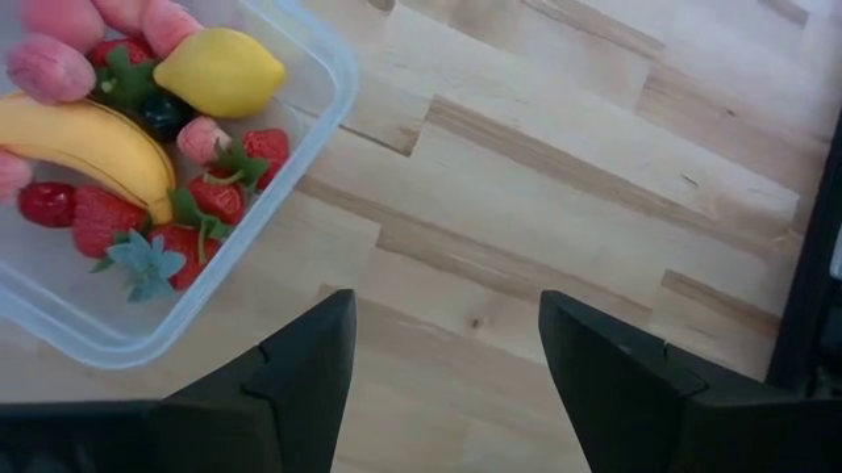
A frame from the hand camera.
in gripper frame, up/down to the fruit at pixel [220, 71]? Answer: Up by 58 millimeters.
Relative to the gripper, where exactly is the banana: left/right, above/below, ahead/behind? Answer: Left by 171 millimeters; up by 30 millimeters; forward by 106 millimeters.
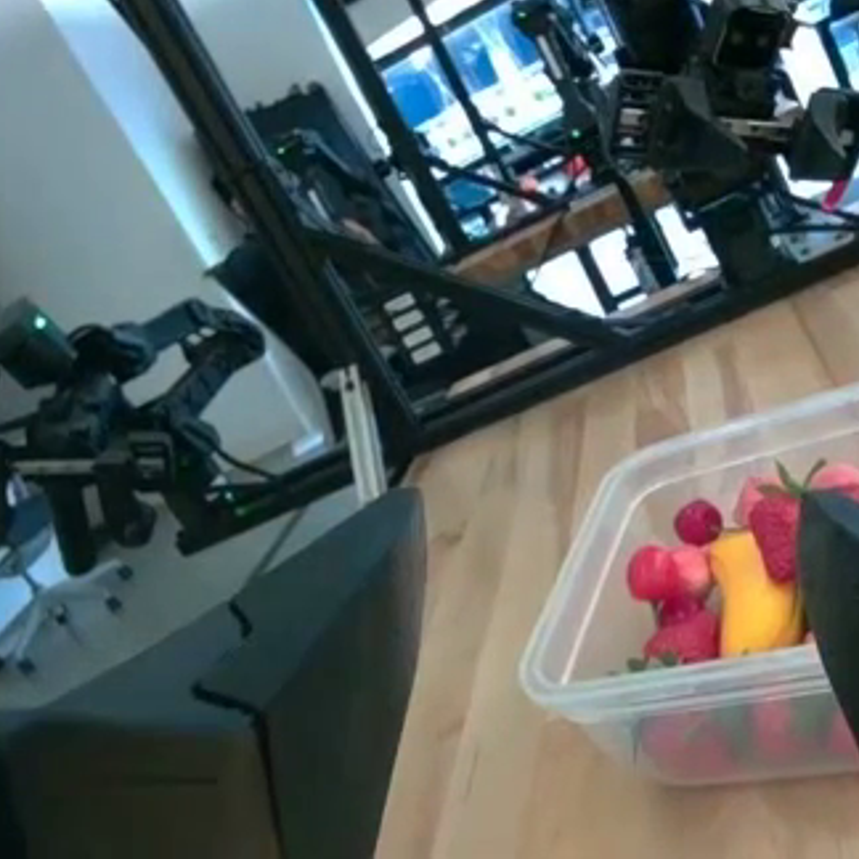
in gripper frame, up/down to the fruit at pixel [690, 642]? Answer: Down by 165 millimeters.
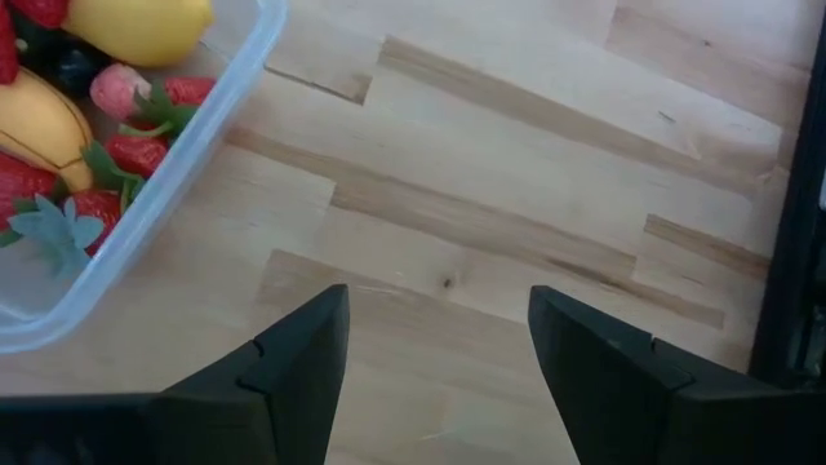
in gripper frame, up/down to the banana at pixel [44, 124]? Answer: Up by 37 millimeters.
